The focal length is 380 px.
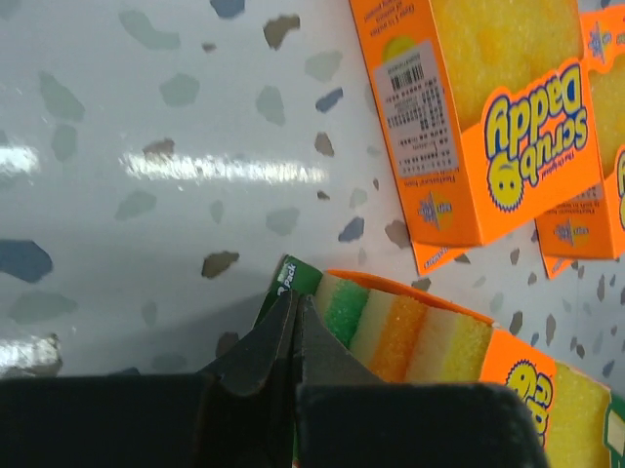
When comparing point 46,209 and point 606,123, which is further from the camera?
point 606,123

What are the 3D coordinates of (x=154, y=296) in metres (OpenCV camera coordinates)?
(-0.057, 0.021, 0.132)

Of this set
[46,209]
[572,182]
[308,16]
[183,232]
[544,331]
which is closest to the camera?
[46,209]

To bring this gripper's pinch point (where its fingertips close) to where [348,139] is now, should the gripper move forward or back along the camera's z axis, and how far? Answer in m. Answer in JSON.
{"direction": "forward", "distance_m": 0.021}

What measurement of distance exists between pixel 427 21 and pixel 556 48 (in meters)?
0.079

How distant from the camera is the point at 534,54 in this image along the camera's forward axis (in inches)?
6.53

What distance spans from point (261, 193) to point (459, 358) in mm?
93

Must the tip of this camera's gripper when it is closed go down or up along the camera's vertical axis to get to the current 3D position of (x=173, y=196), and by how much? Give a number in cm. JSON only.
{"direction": "up", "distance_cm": 3.9}

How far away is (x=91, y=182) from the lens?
0.398 ft

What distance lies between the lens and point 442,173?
15.6 cm

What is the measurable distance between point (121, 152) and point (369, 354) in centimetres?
10.7

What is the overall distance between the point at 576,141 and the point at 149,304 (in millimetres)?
204

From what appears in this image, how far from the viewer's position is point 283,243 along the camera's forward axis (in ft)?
0.510

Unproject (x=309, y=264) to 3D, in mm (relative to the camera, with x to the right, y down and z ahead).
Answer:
(-4, 12, 162)

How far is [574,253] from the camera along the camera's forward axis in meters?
0.228

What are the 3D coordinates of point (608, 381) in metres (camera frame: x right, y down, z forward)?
(0.230, 0.115, 0.298)

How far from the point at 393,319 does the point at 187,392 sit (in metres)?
0.105

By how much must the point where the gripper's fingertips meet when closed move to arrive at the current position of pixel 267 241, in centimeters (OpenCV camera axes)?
(-1.2, -2.3, 0.4)

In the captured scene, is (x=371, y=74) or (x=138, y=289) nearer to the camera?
(x=138, y=289)

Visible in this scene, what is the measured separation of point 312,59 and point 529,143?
3.99 inches

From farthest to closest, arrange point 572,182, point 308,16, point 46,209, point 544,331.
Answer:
point 544,331, point 572,182, point 308,16, point 46,209

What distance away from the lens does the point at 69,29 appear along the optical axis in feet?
0.385

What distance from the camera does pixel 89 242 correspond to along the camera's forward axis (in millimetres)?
122

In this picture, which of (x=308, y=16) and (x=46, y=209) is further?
(x=308, y=16)

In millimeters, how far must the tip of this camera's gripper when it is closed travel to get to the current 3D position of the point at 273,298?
11

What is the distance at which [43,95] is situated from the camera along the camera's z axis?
0.375ft

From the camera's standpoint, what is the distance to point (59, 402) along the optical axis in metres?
0.032
